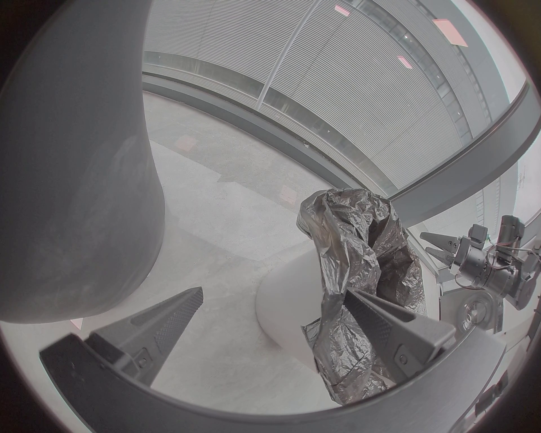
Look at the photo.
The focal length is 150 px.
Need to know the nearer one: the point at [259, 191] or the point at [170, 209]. The point at [170, 209].
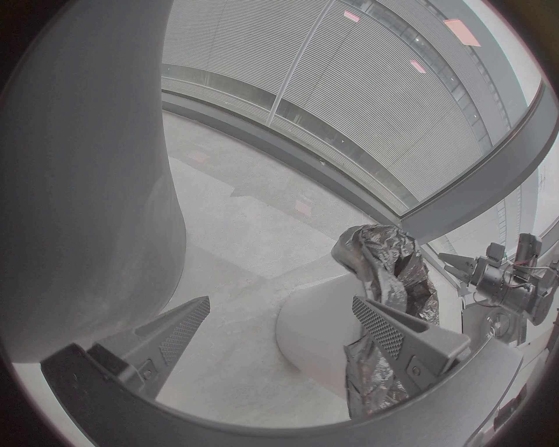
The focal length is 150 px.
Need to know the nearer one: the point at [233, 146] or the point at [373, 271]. The point at [373, 271].
